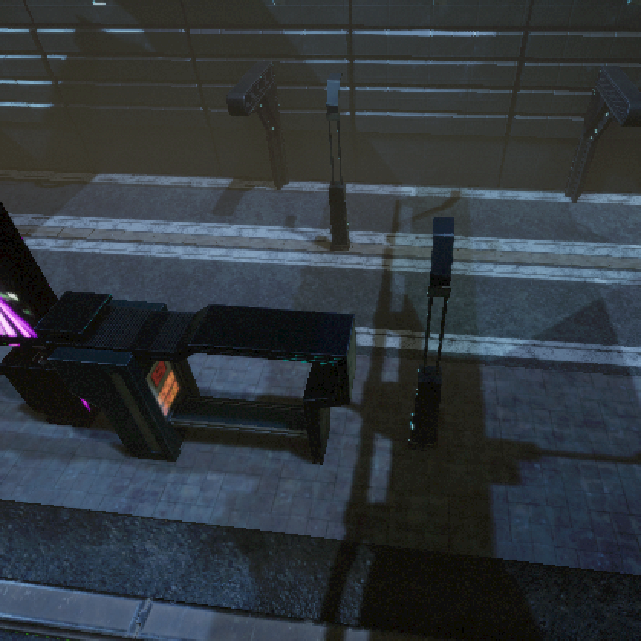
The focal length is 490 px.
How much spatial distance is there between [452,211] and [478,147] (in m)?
2.82

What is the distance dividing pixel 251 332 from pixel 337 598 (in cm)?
575

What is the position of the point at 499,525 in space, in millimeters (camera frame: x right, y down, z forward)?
(3745, 4219, 10063)

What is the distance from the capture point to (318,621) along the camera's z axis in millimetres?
9550

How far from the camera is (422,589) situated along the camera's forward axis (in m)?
10.0

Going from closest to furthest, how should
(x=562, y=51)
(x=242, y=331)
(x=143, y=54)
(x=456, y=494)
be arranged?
1. (x=242, y=331)
2. (x=456, y=494)
3. (x=562, y=51)
4. (x=143, y=54)

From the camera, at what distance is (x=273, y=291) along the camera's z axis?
1600 centimetres

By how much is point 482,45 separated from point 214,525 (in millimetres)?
16598

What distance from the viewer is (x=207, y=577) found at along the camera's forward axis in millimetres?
10816

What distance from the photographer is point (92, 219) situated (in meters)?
20.0

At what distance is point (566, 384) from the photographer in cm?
1236

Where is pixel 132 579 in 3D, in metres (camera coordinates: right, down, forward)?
(-3.91, 5.44, 11.05)

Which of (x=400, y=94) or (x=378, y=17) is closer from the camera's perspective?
(x=378, y=17)

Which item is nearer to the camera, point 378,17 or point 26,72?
point 378,17

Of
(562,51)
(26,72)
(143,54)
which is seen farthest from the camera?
(26,72)

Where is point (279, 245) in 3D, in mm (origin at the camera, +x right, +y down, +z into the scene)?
(-1410, -2751, 17777)

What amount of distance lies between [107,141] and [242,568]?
61.2ft

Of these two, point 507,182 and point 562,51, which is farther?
point 507,182

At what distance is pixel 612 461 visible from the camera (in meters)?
10.8

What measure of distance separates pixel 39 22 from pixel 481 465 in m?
21.7

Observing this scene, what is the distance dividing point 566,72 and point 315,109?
9.20 meters

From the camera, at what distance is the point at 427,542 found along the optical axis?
9.99 meters

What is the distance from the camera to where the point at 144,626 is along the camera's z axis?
32.3 feet
